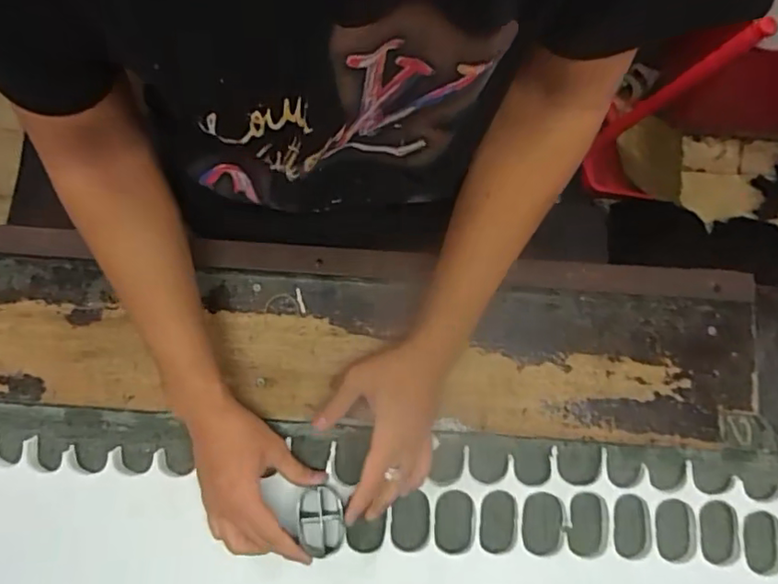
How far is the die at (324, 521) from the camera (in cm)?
51.6
